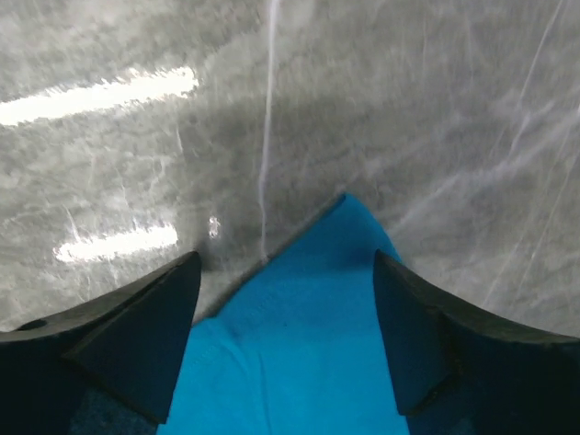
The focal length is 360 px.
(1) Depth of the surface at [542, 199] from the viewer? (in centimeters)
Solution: Approximately 14.8 centimeters
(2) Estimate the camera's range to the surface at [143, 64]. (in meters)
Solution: Approximately 0.121 meters
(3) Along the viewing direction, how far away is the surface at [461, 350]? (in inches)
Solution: Approximately 2.6 inches
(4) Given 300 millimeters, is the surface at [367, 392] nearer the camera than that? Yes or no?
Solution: Yes
